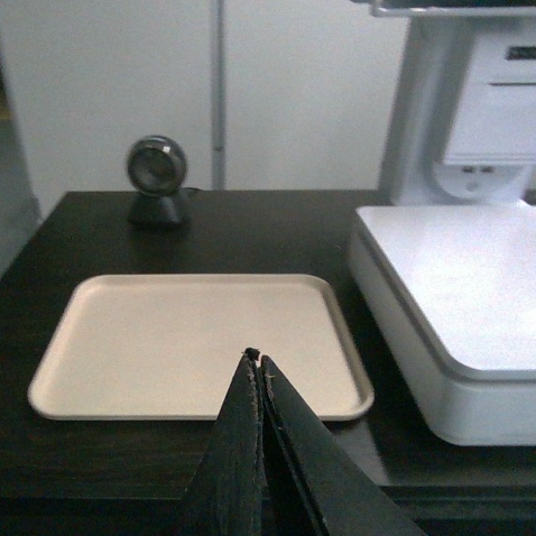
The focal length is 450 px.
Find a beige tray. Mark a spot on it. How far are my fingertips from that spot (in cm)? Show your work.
Where the fingertips would meet: pixel (254, 378), depth ≈ 10.0 cm
Beige tray: pixel (147, 345), depth ≈ 46.9 cm
Forward = object depth − fingertip depth = 46.9 − 10.0 = 36.9 cm
Right of the fingertips ≈ -7.9 cm
Down from the fingertips ≈ 5.0 cm
Distance = √(forward² + right² + down²) = √(36.9² + (-7.9)² + 5.0²) = 38.1 cm
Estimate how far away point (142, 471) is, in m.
0.346
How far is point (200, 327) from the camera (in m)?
0.491
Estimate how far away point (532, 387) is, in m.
0.315
